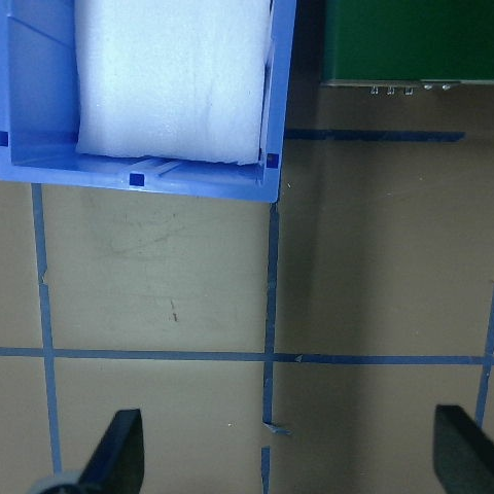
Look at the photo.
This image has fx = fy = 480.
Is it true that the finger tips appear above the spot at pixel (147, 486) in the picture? Yes.
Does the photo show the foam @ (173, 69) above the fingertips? Yes.
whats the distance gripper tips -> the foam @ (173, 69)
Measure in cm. 34.6 centimeters away.
